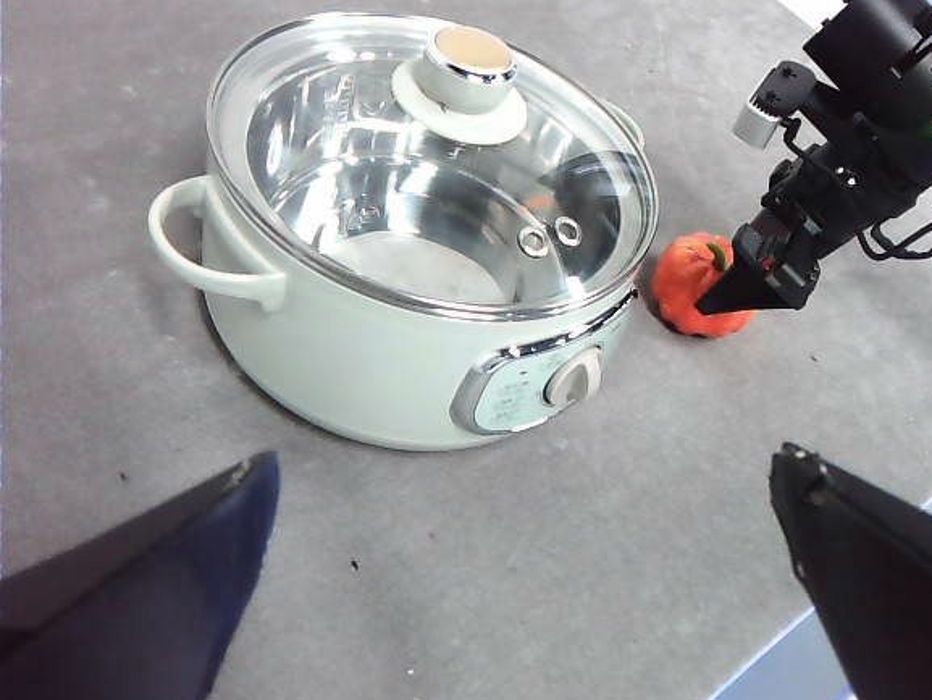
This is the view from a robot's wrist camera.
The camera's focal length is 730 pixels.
Let's figure out how wide the pot near <364, 345> is. I need it in cm. Just the number.

22.8

Work out which of the pumpkin near <692, 277> and the pot near <364, 345> is closer to the camera.

pot

